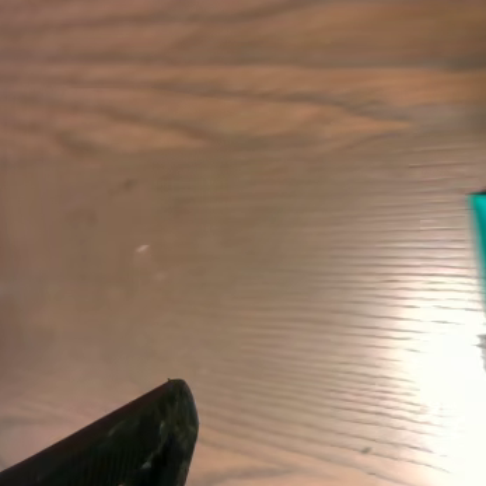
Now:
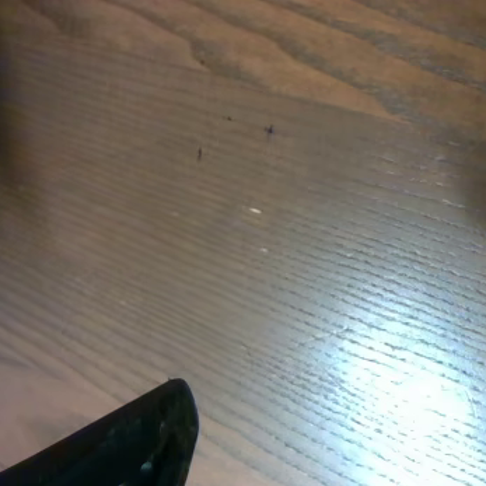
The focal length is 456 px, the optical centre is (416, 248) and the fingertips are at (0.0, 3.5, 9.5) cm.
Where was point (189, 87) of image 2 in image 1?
[65, 171]
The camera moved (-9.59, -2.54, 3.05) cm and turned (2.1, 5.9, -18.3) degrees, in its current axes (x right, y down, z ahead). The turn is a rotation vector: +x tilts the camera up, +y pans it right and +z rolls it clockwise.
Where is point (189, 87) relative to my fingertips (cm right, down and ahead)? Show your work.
Same point in image 1: (65, 171)
Lens distortion: small
Corrected for the turn = (65, 171) rotated by (-2.1, -5.9, 18.3) degrees = (33, 60)
Parallax in x = 33 - 189 = -156 px
Pixels from centre = 33 - 416 = -383 px
Depth = (focal length × move right - pixels from centre × move ahead) / parallax = (456 × (-9.59) - (-383) × 3.05) / (-156) = (-4373.04 - (-1168.15)) / (-156) = -3204.89 / (-156) = 20.5 cm
Right of the camera = (x - centre x) × depth / focal length = (189 - 416) × 20.5 / 456 = -10.2 cm
Down from the camera = (y - centre y) × depth / focal length = (87 - 248) × 20.5 / 456 = -7.2 cm
From the fingertips = (right, down, depth) - fingertips = (-10.2, -7.2, 20.5) - (0.0, 3.5, 9.5) = (-10.2, -10.7, 11.0) cm
Between the fingers? no
